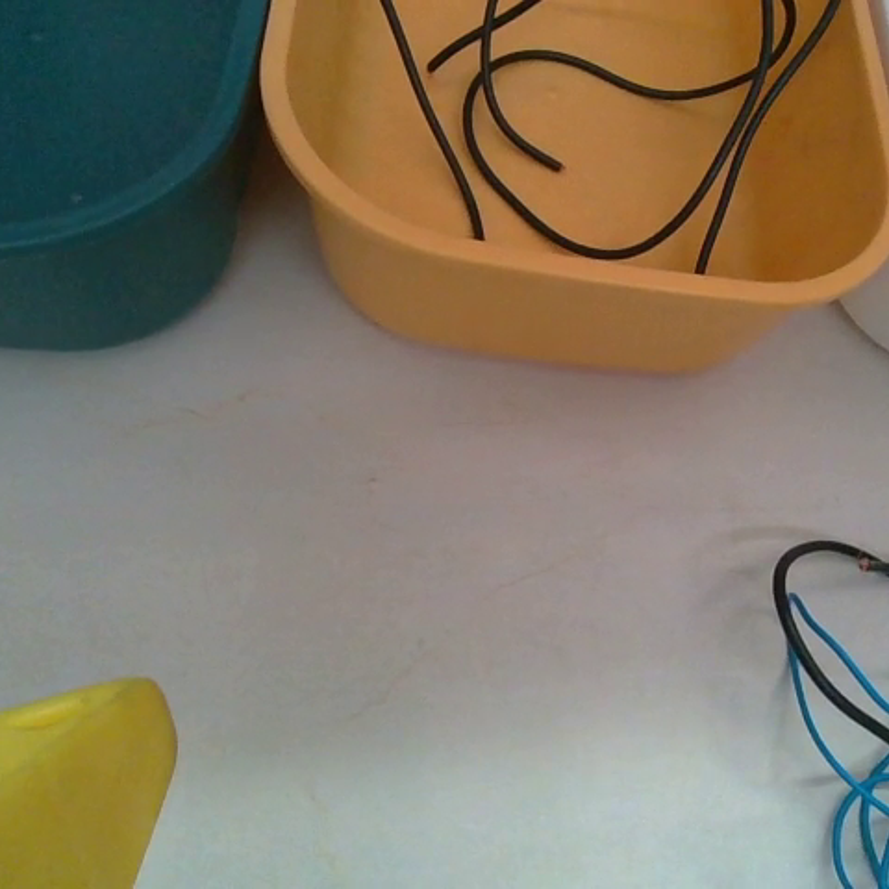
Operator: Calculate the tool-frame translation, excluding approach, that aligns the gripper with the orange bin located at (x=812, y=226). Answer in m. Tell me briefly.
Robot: Go 0.087 meters to the right and 0.035 meters up.
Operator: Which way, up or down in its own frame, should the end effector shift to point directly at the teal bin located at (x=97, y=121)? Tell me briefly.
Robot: You'd move up.
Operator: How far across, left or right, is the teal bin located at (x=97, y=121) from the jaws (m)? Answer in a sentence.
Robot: The side offset from the fingertips to the teal bin located at (x=97, y=121) works out to 0.132 meters to the left.
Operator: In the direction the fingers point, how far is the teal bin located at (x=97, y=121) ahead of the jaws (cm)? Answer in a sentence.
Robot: For the fingertips to be even with the teal bin located at (x=97, y=121), the arm must advance 16.9 centimeters.
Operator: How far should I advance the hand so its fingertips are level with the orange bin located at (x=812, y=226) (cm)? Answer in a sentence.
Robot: Depth-wise, along the approach, the orange bin located at (x=812, y=226) lies in front of the fingers by 16.4 centimeters.
